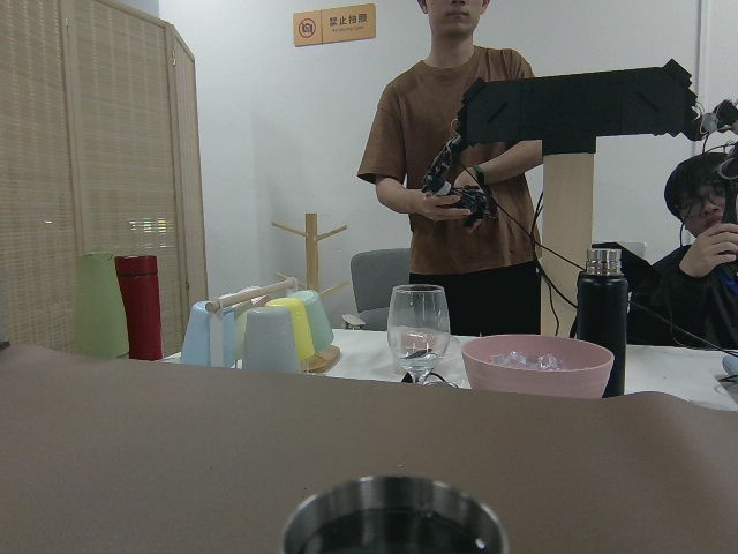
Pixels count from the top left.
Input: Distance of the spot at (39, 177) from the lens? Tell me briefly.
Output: 1.43 meters.
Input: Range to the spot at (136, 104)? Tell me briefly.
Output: It's 1.77 meters away.
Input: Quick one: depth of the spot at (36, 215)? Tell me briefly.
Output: Somewhere near 1.42 meters.
